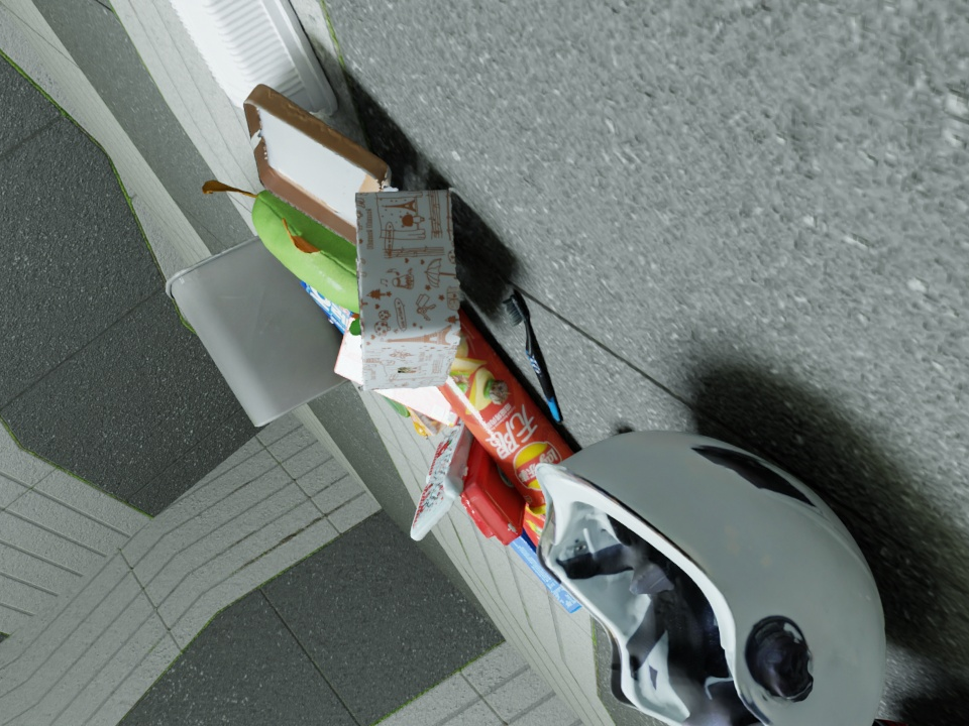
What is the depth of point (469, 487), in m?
0.930
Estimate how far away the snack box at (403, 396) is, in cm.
101.6
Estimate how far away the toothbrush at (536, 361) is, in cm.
82.1
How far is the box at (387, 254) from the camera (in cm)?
79.1
